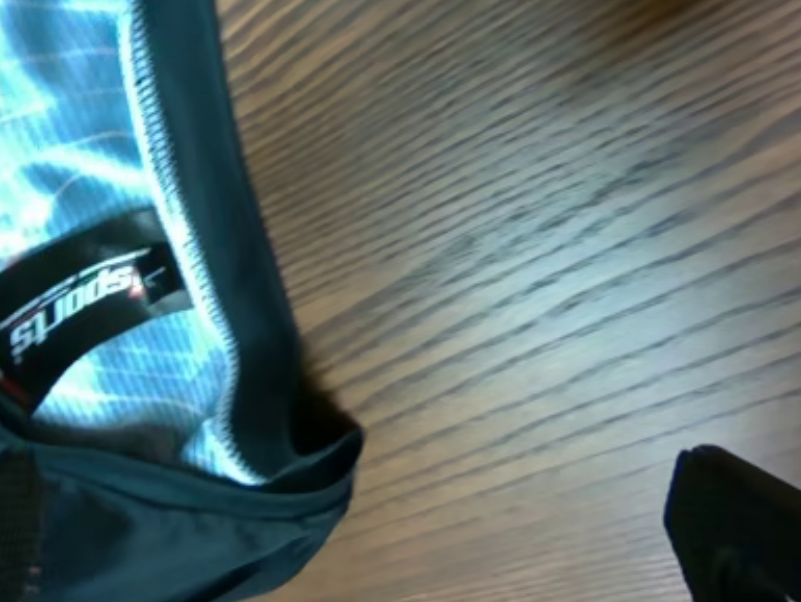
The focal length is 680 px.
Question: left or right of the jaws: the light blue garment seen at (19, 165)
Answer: The light blue garment seen at (19, 165)? left.

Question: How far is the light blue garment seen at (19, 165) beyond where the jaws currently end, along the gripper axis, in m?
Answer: The light blue garment seen at (19, 165) is 0.067 m ahead.

